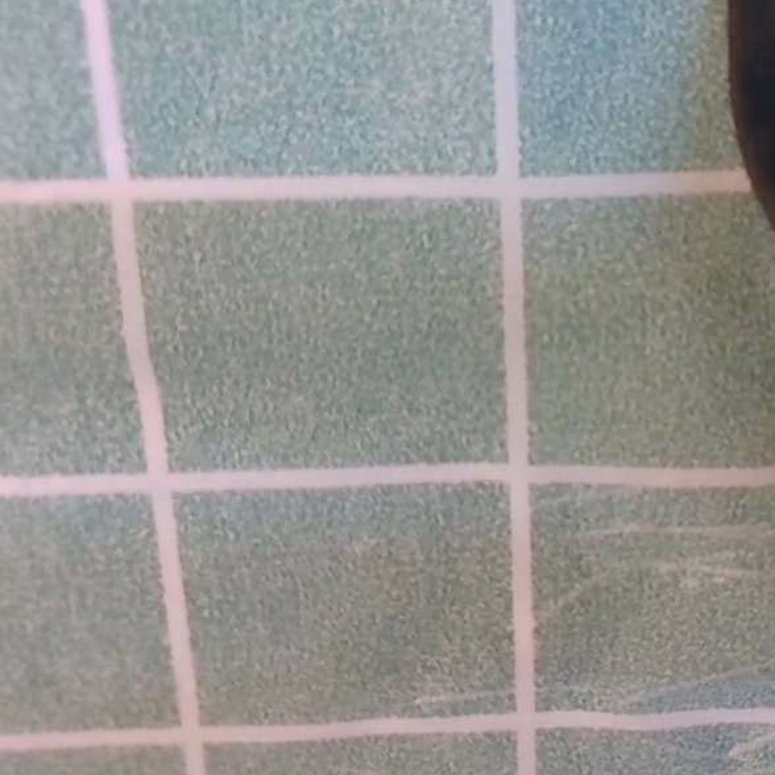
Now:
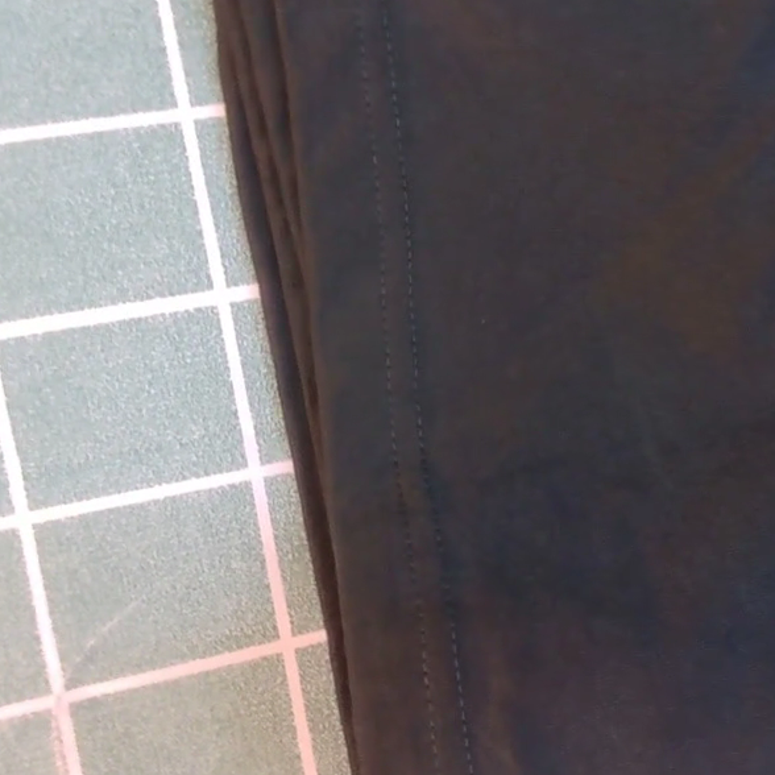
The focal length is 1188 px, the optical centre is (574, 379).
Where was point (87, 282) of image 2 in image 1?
out of view
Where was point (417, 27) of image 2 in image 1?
out of view
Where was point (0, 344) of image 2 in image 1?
out of view
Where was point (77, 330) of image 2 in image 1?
out of view
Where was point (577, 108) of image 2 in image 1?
out of view
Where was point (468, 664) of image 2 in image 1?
out of view
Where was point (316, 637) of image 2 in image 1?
out of view
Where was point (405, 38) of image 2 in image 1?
out of view
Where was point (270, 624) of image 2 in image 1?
out of view
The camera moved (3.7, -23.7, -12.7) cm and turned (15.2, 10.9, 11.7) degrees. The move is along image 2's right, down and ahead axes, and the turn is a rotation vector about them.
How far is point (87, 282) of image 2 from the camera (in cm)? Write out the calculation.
In image 1: out of view, so can't triangulate
Estimated depth ≈ 25.1 cm
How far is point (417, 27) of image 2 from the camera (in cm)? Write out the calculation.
In image 1: out of view, so can't triangulate
Estimated depth ≈ 26.4 cm
